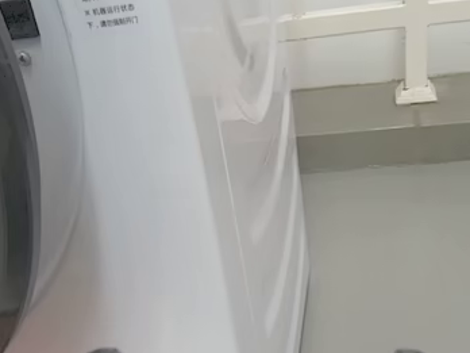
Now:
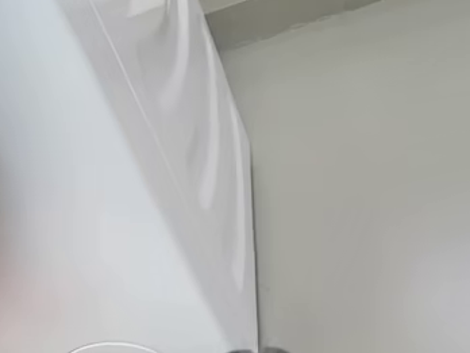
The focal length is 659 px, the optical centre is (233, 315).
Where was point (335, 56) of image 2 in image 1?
[404, 202]
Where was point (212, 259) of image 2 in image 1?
out of view
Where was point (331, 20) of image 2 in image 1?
[406, 168]
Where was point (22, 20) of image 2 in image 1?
[161, 148]
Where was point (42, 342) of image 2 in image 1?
out of view
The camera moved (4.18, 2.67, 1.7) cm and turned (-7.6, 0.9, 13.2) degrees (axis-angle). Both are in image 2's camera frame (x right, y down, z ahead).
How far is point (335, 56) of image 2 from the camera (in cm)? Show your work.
Match in image 1: (404, 202)
Lens distortion: small
Without the rotation = (404, 202) rotated by (7.6, -0.9, -13.2) degrees = (358, 74)
Parallax in x = 358 - 335 = 23 px
Pixels from centre = 358 - 233 = 125 px
Depth = (focal length · move right - pixels from centre · move ahead) / parallax = (659 · 4.18 - 125 · 1.7) / 23 = (2754.62 - 212.5) / 23 = 2542.12 / 23 = 110.5 cm
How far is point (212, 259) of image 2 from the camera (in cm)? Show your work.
Match in image 1: out of view, so can't triangulate
Depth ≈ 59.0 cm
